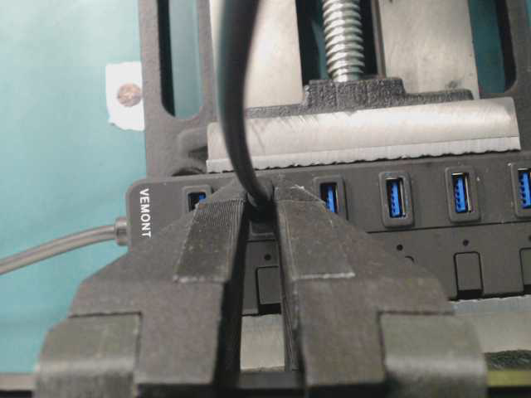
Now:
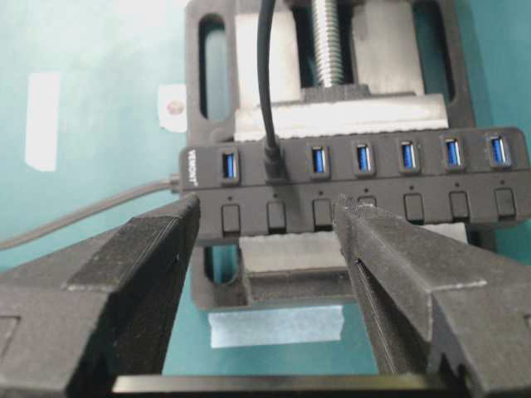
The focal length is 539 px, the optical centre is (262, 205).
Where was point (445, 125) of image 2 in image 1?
[517, 145]
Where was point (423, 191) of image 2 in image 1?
[482, 247]
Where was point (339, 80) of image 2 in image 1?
[359, 69]
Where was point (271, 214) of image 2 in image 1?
[262, 285]
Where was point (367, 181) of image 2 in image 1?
[401, 232]
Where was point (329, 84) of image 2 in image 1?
[345, 78]
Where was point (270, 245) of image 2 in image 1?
[260, 330]
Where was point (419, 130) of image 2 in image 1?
[478, 153]
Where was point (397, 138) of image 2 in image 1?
[447, 166]
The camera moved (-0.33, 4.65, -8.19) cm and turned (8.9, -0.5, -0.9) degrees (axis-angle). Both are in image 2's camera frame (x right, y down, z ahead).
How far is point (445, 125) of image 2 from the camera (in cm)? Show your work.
Same point in image 1: (517, 145)
Lens distortion: small
Corrected for the turn = (517, 145) rotated by (-8.9, 0.5, 0.9) degrees = (522, 233)
Disparity in y = 233 − 125 = 108 px
Pixels from centre = 233 − 205 = 28 px
Depth = (focal length × move down − pixels from centre × move ahead) / disparity = (539 × 4.65 − 28 × (-8.19)) / 108 = (2506.35 − (-229.32)) / 108 = 2735.67 / 108 = 25.3 cm
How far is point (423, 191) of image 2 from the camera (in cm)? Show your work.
Same point in image 1: (482, 247)
Lens distortion: small
Corrected for the turn = (482, 247) rotated by (-8.9, 0.5, 0.9) degrees = (492, 337)
Disparity in y = 337 − 191 = 146 px
Pixels from centre = 337 − 205 = 132 px
Depth = (focal length × move down − pixels from centre × move ahead) / disparity = (539 × 4.65 − 132 × (-8.19)) / 146 = (2506.35 − (-1081.08)) / 146 = 3587.43 / 146 = 24.6 cm
